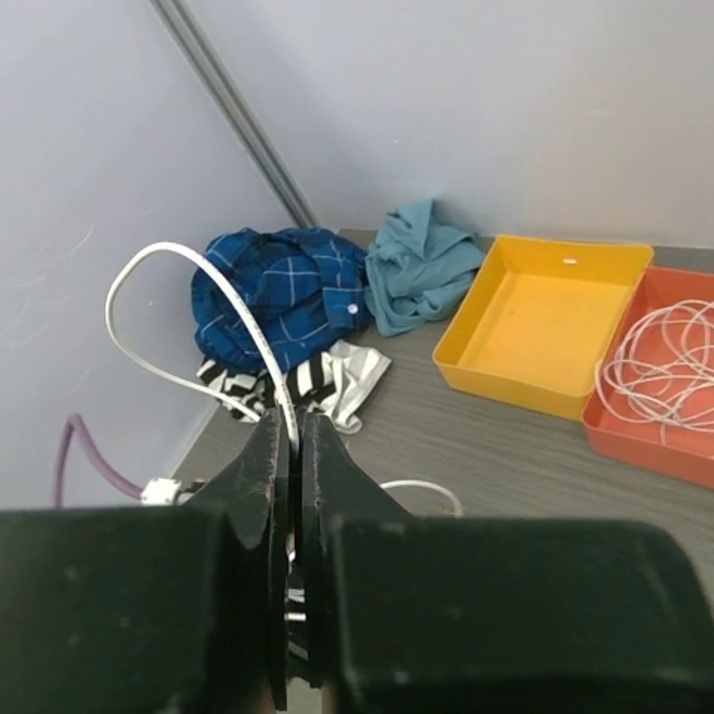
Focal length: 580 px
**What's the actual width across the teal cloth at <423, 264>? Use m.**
0.146

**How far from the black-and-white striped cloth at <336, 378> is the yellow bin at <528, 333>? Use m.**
0.244

